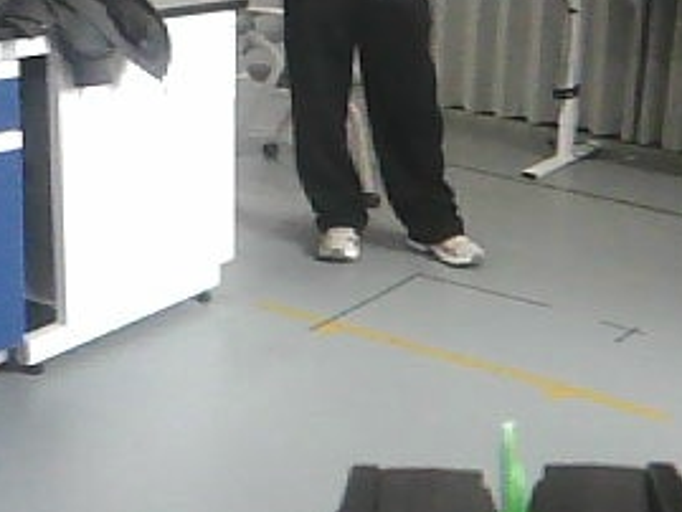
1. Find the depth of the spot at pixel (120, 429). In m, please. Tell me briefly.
Approximately 2.44 metres.
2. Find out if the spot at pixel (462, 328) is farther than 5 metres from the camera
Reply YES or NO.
NO.
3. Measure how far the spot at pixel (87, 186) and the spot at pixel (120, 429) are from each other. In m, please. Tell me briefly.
approx 0.52 metres
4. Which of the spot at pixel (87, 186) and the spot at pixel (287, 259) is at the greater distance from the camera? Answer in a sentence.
The spot at pixel (287, 259) is the farther one.
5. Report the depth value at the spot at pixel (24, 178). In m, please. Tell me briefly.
About 2.62 metres from the camera.
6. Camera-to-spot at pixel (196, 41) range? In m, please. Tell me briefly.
2.85 metres, roughly.
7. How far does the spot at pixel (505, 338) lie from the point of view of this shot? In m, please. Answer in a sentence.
The camera is 2.93 metres from the spot at pixel (505, 338).
